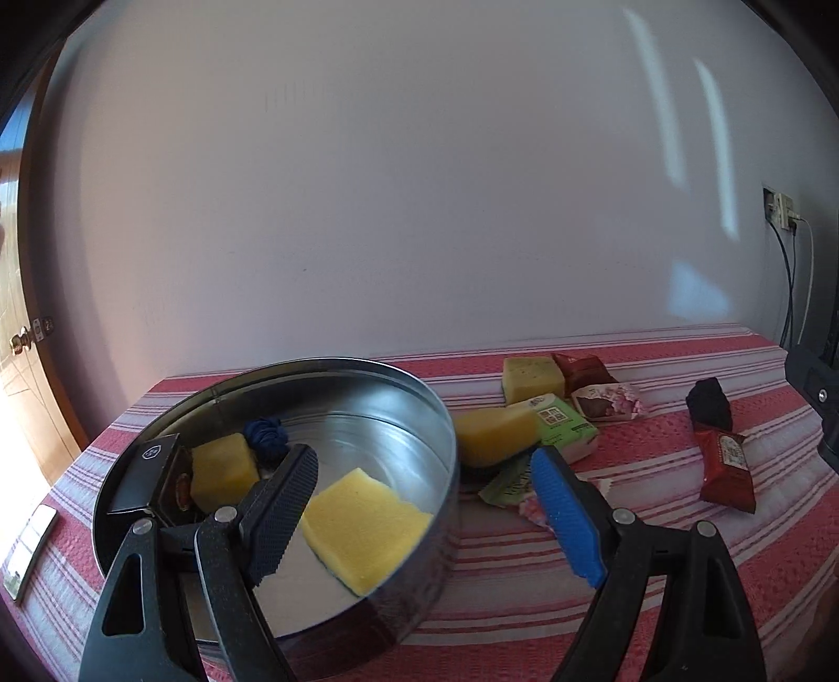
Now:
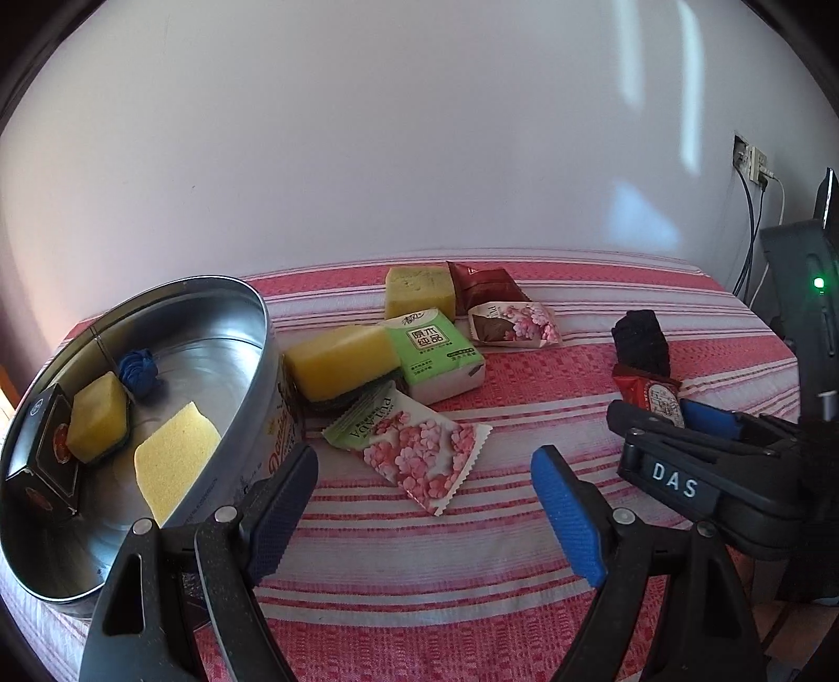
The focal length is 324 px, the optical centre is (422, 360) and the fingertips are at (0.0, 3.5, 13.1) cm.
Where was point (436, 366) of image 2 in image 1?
[565, 438]
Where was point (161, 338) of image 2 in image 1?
[281, 408]
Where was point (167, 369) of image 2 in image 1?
[294, 437]
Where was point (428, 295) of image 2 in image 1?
[544, 382]
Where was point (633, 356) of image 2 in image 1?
[704, 416]
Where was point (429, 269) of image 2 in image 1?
[536, 359]
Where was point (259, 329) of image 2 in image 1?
[400, 409]
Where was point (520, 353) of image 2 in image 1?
[617, 425]
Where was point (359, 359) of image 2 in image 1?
[516, 433]
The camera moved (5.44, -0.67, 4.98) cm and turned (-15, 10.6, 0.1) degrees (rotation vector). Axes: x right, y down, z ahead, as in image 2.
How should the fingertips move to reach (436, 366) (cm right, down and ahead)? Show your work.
In image 1: (565, 438)
Lens distortion: too large to triangulate
Depth ≈ 18.7 cm
Right of the camera = (x − centre x) × depth ÷ focal length = (436 − 422) × 18.7 ÷ 324 = 0.8 cm
Down from the camera = (y − centre y) × depth ÷ focal length = (366 − 360) × 18.7 ÷ 324 = 0.3 cm
From the fingertips = (right, down, depth) − fingertips = (0.8, 0.3, 18.7) − (0.0, 3.5, 13.1) = (0.8, -3.2, 5.6) cm
Between the fingers? no
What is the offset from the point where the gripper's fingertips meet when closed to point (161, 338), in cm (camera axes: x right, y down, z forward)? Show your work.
In image 1: (281, 408)
Lens distortion: too large to triangulate
Depth ≈ 23.0 cm
Right of the camera ≈ -24.4 cm
Down from the camera ≈ -2.0 cm
From the fingertips = (right, down, depth) − fingertips = (-24.4, -2.0, 23.0) − (0.0, 3.5, 13.1) = (-24.4, -5.5, 9.9) cm
Between the fingers? no
